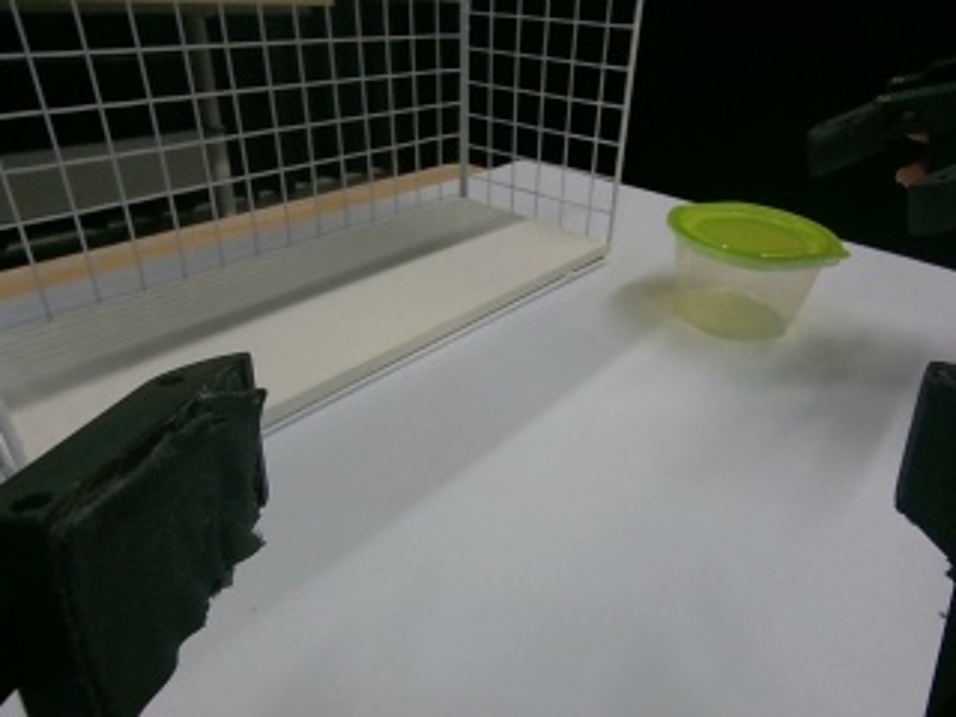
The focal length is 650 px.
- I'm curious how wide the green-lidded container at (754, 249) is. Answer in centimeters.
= 8.3
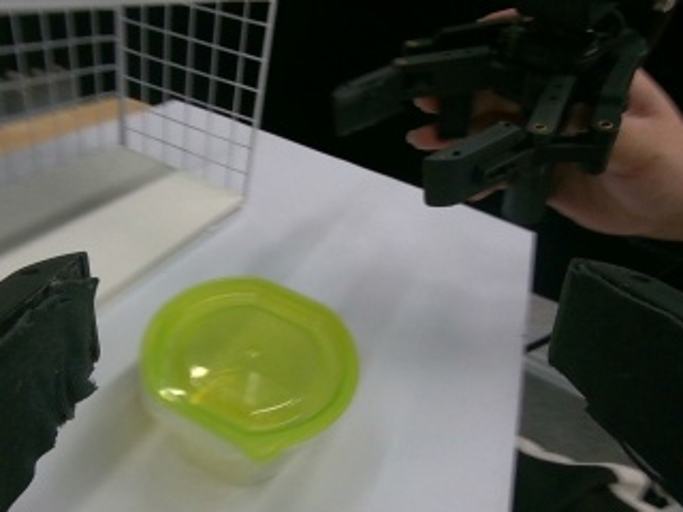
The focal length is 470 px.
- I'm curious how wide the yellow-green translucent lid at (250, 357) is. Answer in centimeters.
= 10.0
